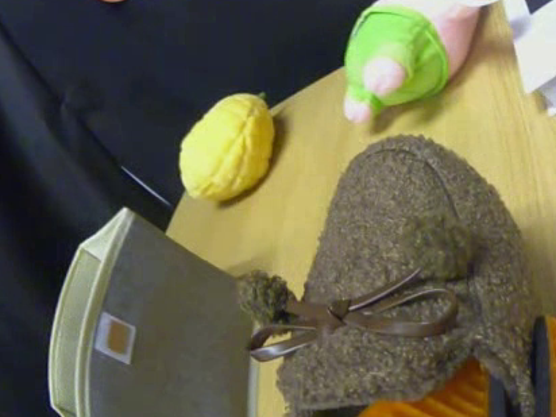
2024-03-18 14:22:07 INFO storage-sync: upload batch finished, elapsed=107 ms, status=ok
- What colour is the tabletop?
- The tabletop is a light wood colour.
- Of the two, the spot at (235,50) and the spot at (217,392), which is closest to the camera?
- That would be the spot at (217,392).
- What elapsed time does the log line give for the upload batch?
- The log line gives an elapsed time of 107 ms.
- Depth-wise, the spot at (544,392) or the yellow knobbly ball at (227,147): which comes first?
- The spot at (544,392) is closest.
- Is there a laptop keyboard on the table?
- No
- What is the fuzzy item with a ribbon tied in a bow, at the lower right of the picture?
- A brown fuzzy slipper
